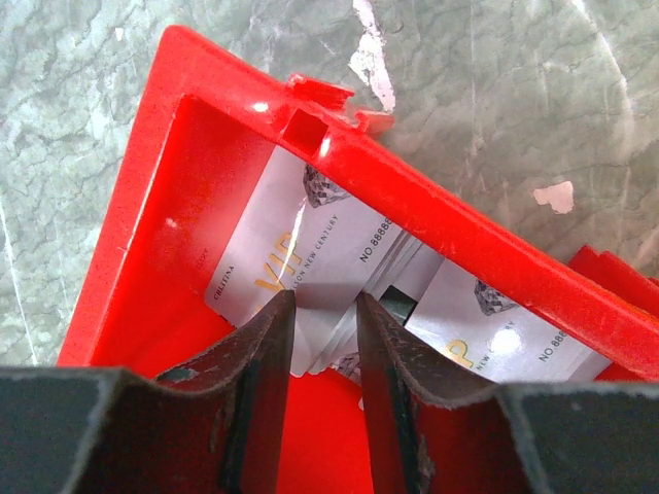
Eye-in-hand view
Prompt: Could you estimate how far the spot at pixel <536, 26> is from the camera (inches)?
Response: It's roughly 5.0 inches from the lens.

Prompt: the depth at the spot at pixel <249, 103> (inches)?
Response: Approximately 3.5 inches.

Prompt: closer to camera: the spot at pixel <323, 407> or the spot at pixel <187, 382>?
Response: The spot at pixel <187, 382> is closer to the camera.

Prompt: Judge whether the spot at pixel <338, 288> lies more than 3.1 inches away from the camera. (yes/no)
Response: Yes

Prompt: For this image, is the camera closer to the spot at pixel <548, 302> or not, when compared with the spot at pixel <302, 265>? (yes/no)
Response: Yes

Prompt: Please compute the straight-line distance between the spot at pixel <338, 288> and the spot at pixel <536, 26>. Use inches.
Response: 4.3 inches or so.

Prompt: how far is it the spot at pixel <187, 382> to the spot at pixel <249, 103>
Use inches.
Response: About 2.3 inches.

